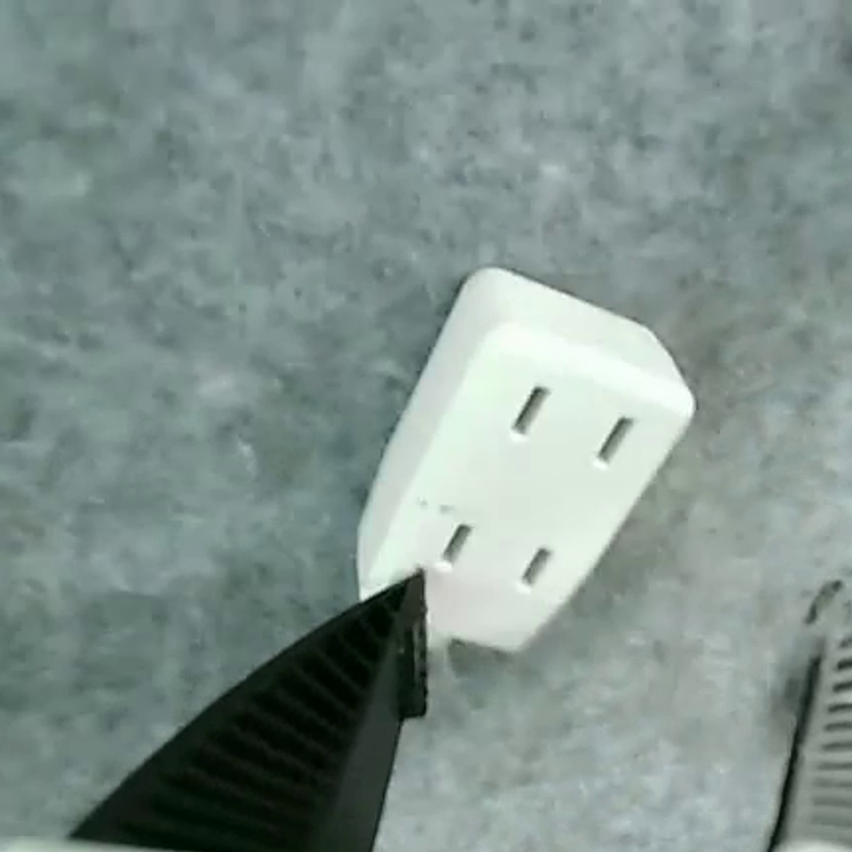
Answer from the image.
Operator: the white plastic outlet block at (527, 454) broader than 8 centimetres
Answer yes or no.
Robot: no
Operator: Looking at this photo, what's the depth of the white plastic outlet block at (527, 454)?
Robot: 10.8 centimetres
